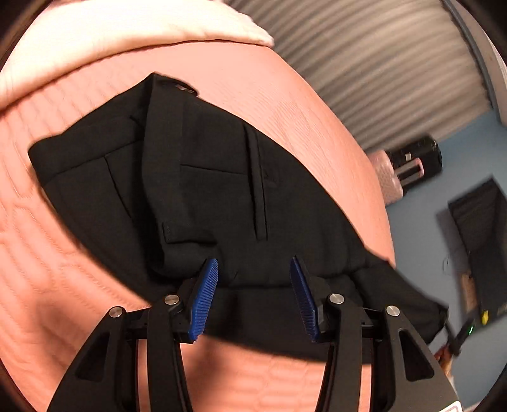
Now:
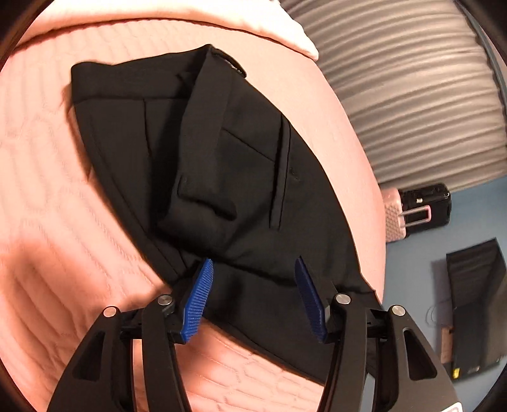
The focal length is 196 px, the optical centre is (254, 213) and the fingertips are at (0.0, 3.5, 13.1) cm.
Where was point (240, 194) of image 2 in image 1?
[219, 219]
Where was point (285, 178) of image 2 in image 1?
[262, 187]
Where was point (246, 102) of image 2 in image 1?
[202, 123]
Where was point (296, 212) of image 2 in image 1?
[283, 216]
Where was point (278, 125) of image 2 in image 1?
[241, 134]
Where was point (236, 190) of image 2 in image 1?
[216, 215]
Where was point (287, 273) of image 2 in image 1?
[284, 277]
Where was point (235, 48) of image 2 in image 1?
[184, 63]
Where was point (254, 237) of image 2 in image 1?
[244, 254]
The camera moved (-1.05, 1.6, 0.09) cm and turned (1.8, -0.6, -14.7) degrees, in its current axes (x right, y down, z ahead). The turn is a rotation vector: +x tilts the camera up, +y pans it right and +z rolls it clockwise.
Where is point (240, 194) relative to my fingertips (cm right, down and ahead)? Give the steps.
Match in image 1: (219, 219)
Lens distortion: small
Corrected for the turn = (219, 219) rotated by (-1.8, 0.6, 14.7) degrees = (220, 216)
Parallax in y = 216 - 194 = 22 px
Pixels from centre = 216 - 213 = 3 px
Depth = (focal length * move down - pixels from centre * move ahead) / parallax = (196 * 1.6 - 3 * 0.09) / 22 = (313.6 - 0.27) / 22 = 313.33 / 22 = 14.2 cm
Right of the camera = (x - centre x) * depth / focal length = (240 - 254) * 14.2 / 196 = -1.0 cm
Down from the camera = (y - centre y) * depth / focal length = (194 - 213) * 14.2 / 196 = -1.4 cm
From the fingertips = (right, down, depth) - fingertips = (-1.0, -1.4, 14.2) - (0.0, 3.5, 13.1) = (-1.0, -4.9, 1.1) cm
If I closed now, would that point be between the fingertips? no
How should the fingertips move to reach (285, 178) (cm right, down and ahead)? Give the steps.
Match in image 1: (262, 187)
Lens distortion: small
Corrected for the turn = (262, 187) rotated by (-1.8, 0.6, 14.7) degrees = (270, 196)
Parallax in y = 196 - 178 = 18 px
Pixels from centre = 196 - 213 = -17 px
Depth = (focal length * move down - pixels from centre * move ahead) / parallax = (196 * 1.6 - (-17) * 0.09) / 18 = (313.6 - (-1.53)) / 18 = 315.13 / 18 = 17.5 cm
Right of the camera = (x - centre x) * depth / focal length = (285 - 254) * 17.5 / 196 = 2.8 cm
Down from the camera = (y - centre y) * depth / focal length = (178 - 213) * 17.5 / 196 = -3.1 cm
From the fingertips = (right, down, depth) - fingertips = (2.8, -3.1, 17.5) - (0.0, 3.5, 13.1) = (2.8, -6.6, 4.4) cm
If I closed now, would that point be between the fingertips? no
